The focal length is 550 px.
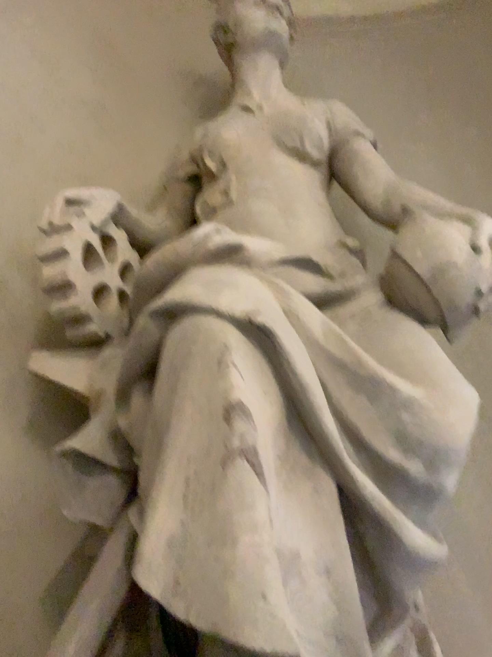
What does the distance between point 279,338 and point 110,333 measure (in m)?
0.91

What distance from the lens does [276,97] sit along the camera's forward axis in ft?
7.75

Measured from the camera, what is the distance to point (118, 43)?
2949 mm

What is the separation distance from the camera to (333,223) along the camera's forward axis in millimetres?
2148

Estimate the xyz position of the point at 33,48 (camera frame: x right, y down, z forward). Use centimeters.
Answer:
(-102, -133, 262)

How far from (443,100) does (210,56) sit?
1355mm

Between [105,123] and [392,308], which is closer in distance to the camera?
[392,308]

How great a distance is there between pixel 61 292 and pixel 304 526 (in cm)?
107

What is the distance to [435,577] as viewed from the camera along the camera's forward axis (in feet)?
7.28

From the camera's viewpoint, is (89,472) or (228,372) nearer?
(228,372)

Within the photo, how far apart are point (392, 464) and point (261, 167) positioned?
130 centimetres

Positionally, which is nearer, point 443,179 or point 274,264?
point 274,264

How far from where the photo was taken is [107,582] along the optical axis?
4.56 ft

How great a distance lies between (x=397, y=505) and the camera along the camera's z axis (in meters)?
1.39

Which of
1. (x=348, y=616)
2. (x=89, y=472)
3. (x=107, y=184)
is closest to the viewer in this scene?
(x=348, y=616)

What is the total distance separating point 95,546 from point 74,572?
0.37 feet

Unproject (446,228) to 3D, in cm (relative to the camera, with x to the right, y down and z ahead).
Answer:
(57, -28, 158)

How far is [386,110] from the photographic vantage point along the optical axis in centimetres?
312

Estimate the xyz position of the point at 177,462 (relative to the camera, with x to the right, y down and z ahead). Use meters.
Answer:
(-0.13, 0.25, 1.03)

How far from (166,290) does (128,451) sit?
0.54 meters

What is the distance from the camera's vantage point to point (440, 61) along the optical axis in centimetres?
315

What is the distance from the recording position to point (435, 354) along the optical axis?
139 cm

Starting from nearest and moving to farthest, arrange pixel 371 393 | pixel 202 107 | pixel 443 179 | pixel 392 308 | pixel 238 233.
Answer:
pixel 371 393 → pixel 392 308 → pixel 238 233 → pixel 443 179 → pixel 202 107
